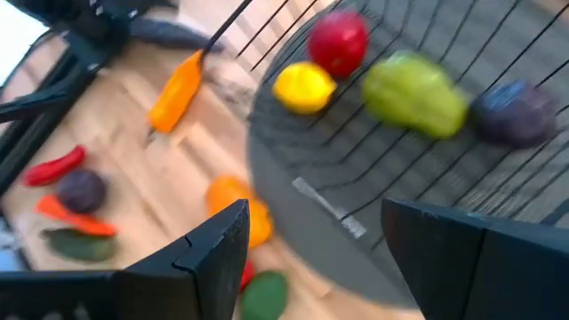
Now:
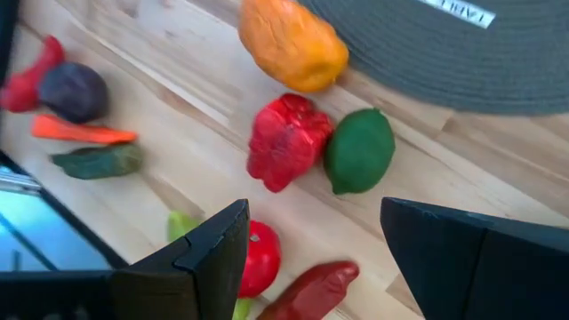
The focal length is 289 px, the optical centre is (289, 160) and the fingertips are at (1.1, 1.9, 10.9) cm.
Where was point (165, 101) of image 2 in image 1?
[146, 215]
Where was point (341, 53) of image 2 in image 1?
[267, 227]
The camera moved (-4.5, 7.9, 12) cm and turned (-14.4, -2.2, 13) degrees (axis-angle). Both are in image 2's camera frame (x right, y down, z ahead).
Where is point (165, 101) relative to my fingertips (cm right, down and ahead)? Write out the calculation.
In image 1: (146, 215)
Lens distortion: small
Without the rotation = (146, 215) rotated by (14.4, 2.2, -13) degrees = (171, 170)
Shift in y = 170 - 101 = 69 px
Pixels from centre = 170 - 160 = 10 px
Depth = (focal length * move down - pixels from centre * move ahead) / shift = (289 * 7.9 - 10 * 12) / 69 = (2283.1 - 120) / 69 = 2163.1 / 69 = 31.3 cm
Right of the camera = (x - centre x) * depth / focal length = (165 - 289) * 31.3 / 289 = -13.4 cm
Down from the camera = (y - centre y) * depth / focal length = (101 - 160) * 31.3 / 289 = -6.4 cm
From the fingertips = (right, down, depth) - fingertips = (-13.4, -6.4, 31.3) - (1.1, 1.9, 10.9) = (-14.5, -8.3, 20.4) cm
Is that point where the fingertips would close? no
